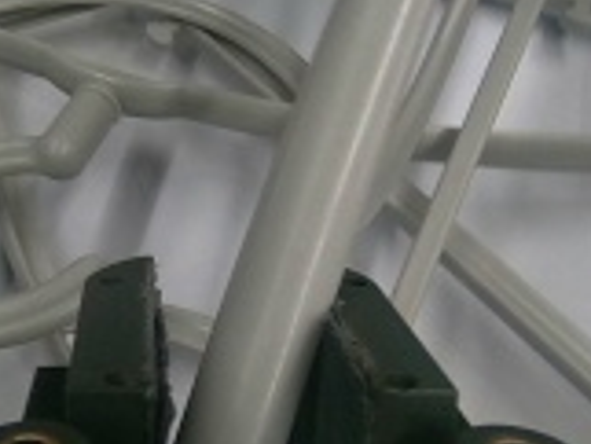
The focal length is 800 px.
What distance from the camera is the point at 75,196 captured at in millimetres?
224

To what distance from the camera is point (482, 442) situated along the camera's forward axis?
7.8 cm

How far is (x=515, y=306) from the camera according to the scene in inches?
8.03

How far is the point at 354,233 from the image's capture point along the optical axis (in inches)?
4.20

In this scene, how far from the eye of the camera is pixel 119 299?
9.9 centimetres

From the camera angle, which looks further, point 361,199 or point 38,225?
point 38,225

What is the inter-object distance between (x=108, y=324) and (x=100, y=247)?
0.428ft

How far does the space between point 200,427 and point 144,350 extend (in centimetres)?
1.4

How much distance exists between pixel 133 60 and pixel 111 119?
54 millimetres

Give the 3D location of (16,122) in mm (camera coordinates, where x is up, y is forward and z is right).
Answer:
(31, 236, -85)

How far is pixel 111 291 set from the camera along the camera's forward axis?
104mm

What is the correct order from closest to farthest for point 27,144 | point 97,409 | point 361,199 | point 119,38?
point 97,409
point 361,199
point 27,144
point 119,38

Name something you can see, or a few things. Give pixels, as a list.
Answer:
- hanger bar (295,332)

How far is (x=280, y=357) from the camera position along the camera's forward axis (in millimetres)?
95

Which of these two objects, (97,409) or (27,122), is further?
(27,122)

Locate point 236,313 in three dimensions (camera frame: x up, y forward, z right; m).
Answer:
(-0.011, 0.098, -0.007)

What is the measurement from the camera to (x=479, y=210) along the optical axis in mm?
233

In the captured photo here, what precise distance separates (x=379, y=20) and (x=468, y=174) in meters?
0.11
